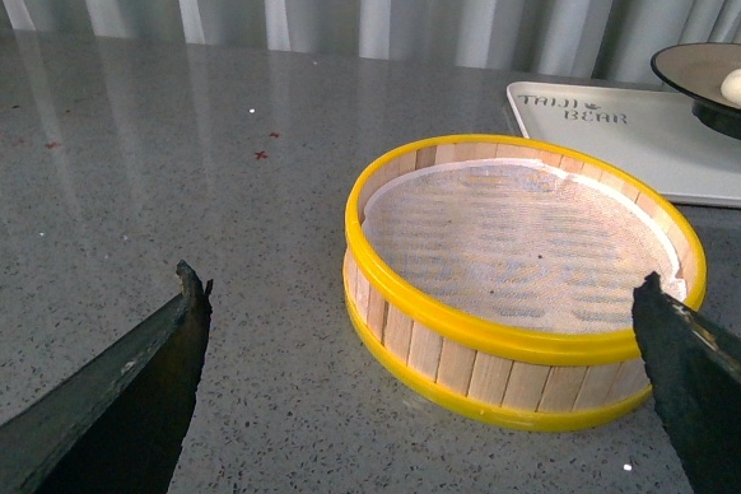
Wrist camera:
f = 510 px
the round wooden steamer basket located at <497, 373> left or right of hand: Right.
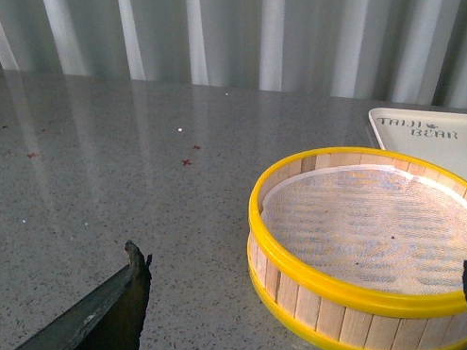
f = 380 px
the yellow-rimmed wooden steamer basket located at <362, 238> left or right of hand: Right.
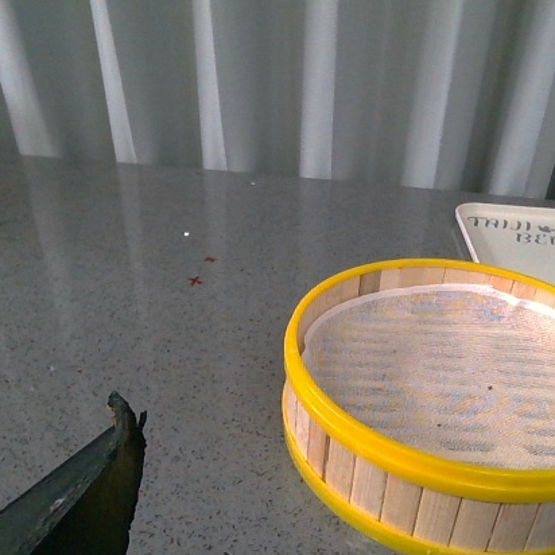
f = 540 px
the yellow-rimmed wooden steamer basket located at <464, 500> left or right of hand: Right.
